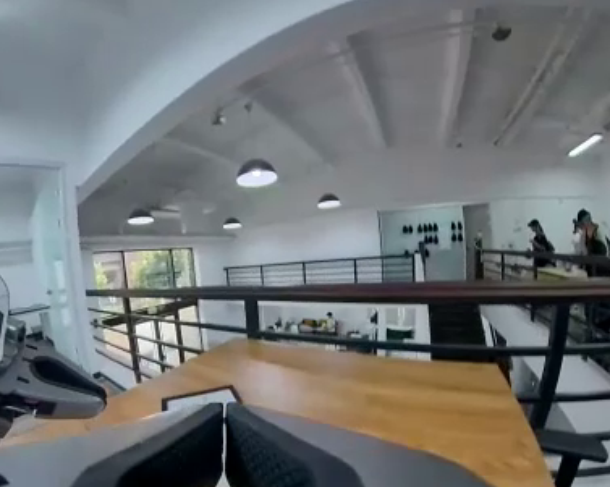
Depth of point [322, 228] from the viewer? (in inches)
268.7 in.
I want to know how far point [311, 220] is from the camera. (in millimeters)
6870 mm.
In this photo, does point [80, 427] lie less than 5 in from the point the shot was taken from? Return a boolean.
False
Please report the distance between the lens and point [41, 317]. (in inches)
98.0 in.
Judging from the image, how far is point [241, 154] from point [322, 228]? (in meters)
2.907 m.
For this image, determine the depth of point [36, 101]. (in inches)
57.5 in.
